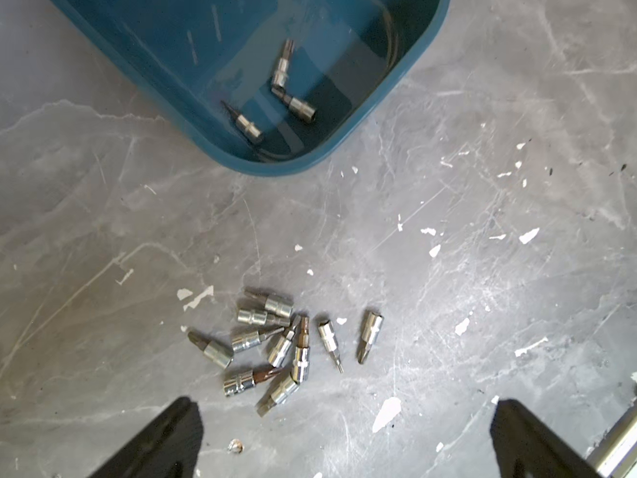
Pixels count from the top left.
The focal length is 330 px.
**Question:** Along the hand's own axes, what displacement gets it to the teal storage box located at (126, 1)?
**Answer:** left 14.4 cm, up 12.0 cm, forward 19.7 cm

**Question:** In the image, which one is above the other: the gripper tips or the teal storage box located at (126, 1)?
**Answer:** the teal storage box located at (126, 1)

